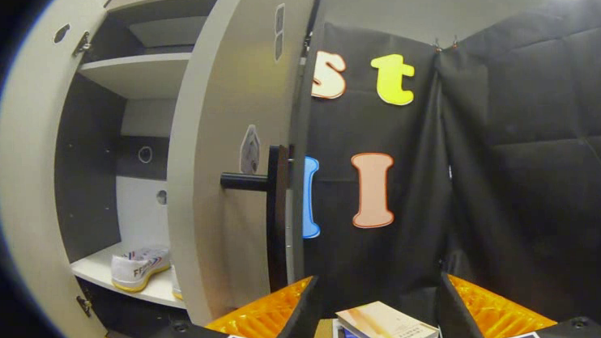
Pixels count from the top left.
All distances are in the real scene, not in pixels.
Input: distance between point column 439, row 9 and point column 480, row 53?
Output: 0.526 m
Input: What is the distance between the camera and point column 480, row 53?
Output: 0.695 m
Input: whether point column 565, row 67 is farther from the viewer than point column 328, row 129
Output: no
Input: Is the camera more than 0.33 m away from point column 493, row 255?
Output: yes
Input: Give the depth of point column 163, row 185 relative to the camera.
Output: 0.589 m
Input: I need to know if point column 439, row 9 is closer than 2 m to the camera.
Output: yes
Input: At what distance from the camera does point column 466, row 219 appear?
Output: 0.772 m
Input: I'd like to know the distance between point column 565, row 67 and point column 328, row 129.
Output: 0.797 m
